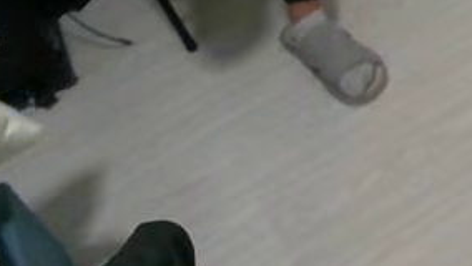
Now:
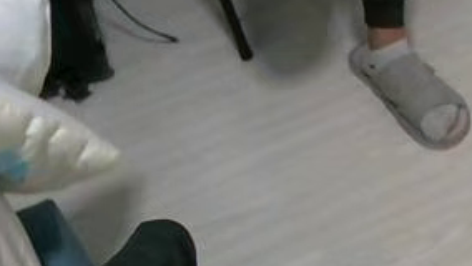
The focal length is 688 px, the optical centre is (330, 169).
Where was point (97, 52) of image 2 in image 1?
[56, 60]
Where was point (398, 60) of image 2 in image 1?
[314, 29]
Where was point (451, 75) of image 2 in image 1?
[372, 39]
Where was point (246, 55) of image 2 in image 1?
[191, 47]
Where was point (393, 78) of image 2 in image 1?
[311, 46]
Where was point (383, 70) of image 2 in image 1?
[302, 40]
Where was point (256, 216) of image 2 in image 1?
[200, 185]
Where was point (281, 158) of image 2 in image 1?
[222, 132]
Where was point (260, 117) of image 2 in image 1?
[203, 99]
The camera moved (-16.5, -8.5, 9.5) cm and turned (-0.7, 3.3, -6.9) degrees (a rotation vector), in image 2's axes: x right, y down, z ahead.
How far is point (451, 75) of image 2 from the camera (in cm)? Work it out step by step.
Match in image 1: (372, 39)
Lens distortion: small
Corrected for the turn = (372, 39) rotated by (0.7, -3.3, 6.9) degrees = (348, 34)
Shift in x = 348 - 451 = -103 px
Pixels from centre = 348 - 330 = 18 px
Depth = (focal length · move right - pixels from centre · move ahead) / shift = (688 · (-16.5) - 18 · 9.5) / (-103) = (-11352 - 171) / (-103) = -11523 / (-103) = 111.9 cm
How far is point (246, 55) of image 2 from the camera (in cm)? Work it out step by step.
Match in image 1: (191, 47)
Lens distortion: small
Corrected for the turn = (191, 47) rotated by (0.7, -3.3, 6.9) degrees = (165, 18)
Shift in x = 165 - 246 = -81 px
Pixels from centre = 165 - 330 = -165 px
Depth = (focal length · move right - pixels from centre · move ahead) / shift = (688 · (-16.5) - (-165) · 9.5) / (-81) = (-11352 - (-1567.5)) / (-81) = -9784.5 / (-81) = 120.8 cm
